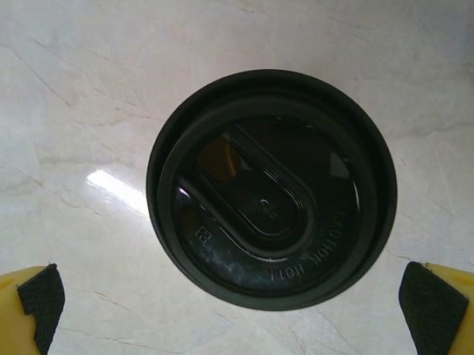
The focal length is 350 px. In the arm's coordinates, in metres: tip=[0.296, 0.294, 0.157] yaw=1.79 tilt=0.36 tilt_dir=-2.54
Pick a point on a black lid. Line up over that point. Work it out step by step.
Black lid: at (271, 187)
Spot straight below the gripper: (239, 252)
Gap right in the picture: about 0.010 m
Gap up in the picture: about 0.021 m
Picture right, in the arm's axes = (cos(yaw), sin(yaw)) = (cos(1.79), sin(1.79)) = (-0.217, 0.976)
Picture up, in the arm's axes = (-sin(yaw), cos(yaw)) = (-0.976, -0.217)
Move = gap right * picture right + gap up * picture up = 0.010 * (-0.217, 0.976) + 0.021 * (-0.976, -0.217) = (-0.023, 0.005) m
Goal = tip + move = (0.296, 0.294) + (-0.023, 0.005) = (0.273, 0.299) m
Distance to move = sqrt((-0.023)^2 + 0.005^2) = 0.024 m
Lined up before moving (within 0.02 m)? 0.024 >= 0.02, so no
